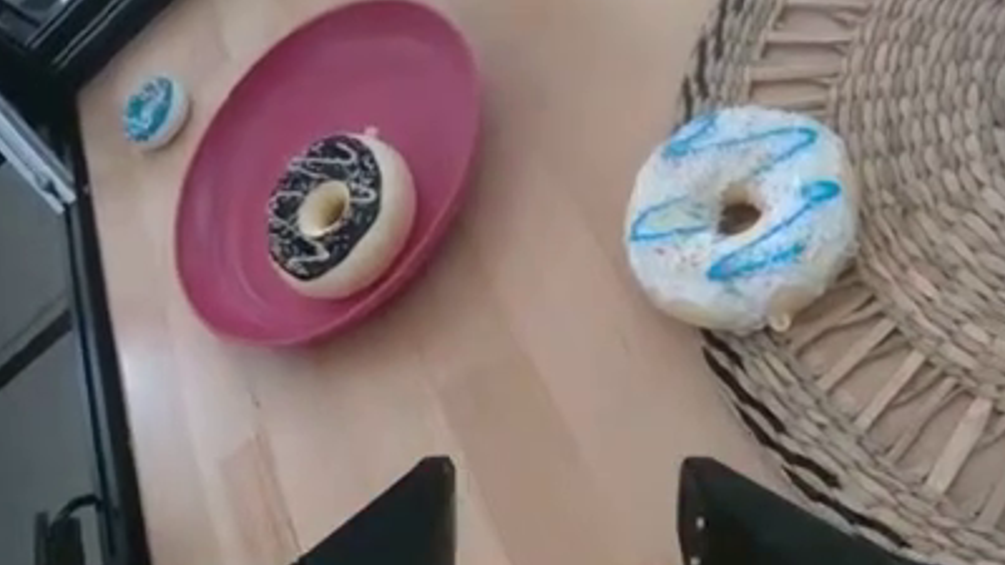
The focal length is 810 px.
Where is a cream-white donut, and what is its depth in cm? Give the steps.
Location: (742, 212)
Endpoints: (629, 219), (855, 219)
Size in pixels = 855 - 629 = 226 px
Physical size ~ 7.8 cm
Distance = focal length * physical size / size in pixels = 810 * 7.8 / 226 = 28.0 cm
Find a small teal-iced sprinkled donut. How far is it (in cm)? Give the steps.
Location: (154, 106)
Endpoints: (129, 139), (182, 86)
Size in pixels = sqrt((182 - 129)**2 + (139 - 86)**2) = 75 px
Physical size ~ 5.1 cm
Distance = focal length * physical size / size in pixels = 810 * 5.1 / 75 = 55.1 cm
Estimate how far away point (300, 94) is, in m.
0.469
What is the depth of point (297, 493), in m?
0.388
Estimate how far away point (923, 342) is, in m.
0.267
